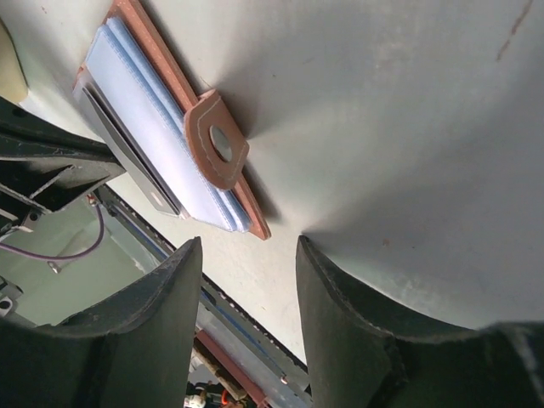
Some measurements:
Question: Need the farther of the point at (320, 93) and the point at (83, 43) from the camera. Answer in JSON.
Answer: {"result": "point at (83, 43)"}

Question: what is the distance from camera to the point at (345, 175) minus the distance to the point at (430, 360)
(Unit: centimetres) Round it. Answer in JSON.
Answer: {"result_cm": 6}

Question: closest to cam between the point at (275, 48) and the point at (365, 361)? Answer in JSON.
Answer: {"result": "point at (365, 361)"}

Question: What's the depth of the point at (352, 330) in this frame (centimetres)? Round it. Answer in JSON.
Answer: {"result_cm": 7}

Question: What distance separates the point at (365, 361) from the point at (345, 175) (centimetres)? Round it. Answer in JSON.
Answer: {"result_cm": 5}

